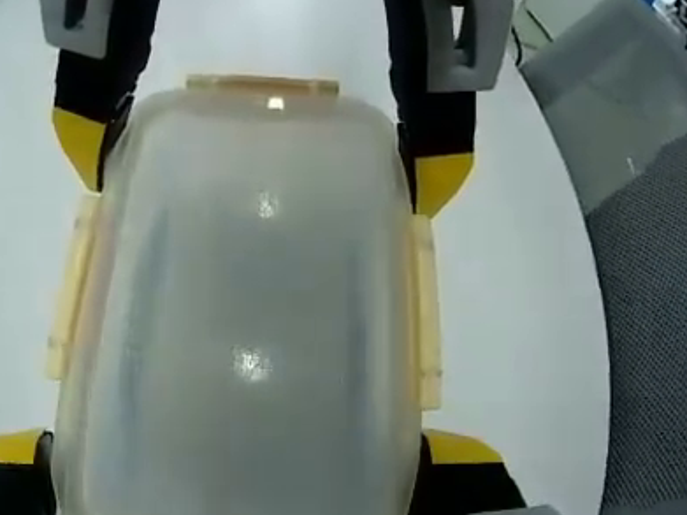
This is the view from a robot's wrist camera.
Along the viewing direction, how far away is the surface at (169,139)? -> about 0.138 m
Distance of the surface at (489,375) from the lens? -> about 0.185 m
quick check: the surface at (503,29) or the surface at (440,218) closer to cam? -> the surface at (503,29)
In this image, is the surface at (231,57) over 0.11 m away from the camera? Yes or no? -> yes
